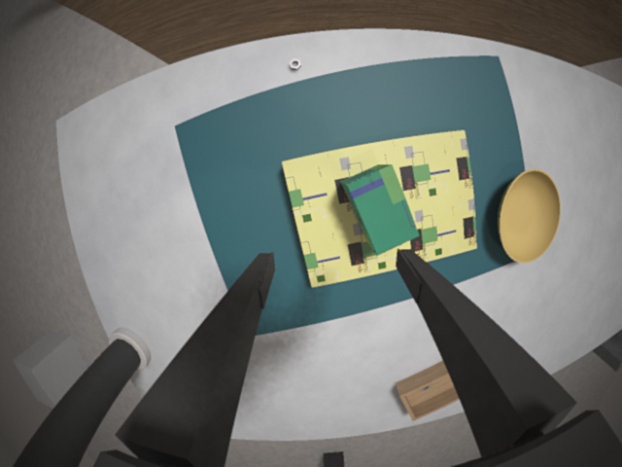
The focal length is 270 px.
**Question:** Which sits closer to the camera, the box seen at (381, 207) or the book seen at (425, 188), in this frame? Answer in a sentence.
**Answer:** Comparing the box seen at (381, 207) with the book seen at (425, 188), the nearer to the camera is the box.

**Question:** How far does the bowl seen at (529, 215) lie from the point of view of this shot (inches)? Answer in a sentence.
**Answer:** The distance between the camera and the bowl seen at (529, 215) comes out to 12.9 inches.

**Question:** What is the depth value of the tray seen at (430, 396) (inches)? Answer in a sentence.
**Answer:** The tray seen at (430, 396) sits 16.6 inches from the camera.

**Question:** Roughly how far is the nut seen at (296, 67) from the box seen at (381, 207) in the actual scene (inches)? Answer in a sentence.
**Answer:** A string stretched from the nut seen at (296, 67) to the box seen at (381, 207) would measure 7.9 inches.

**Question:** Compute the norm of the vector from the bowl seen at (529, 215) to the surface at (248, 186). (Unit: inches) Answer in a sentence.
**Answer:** A string stretched from the bowl seen at (529, 215) to the surface at (248, 186) would measure 16.7 inches.

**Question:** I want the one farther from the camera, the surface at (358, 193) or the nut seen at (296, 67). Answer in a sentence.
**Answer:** Of the two, the surface at (358, 193) and the nut seen at (296, 67), the farther is the nut seen at (296, 67).

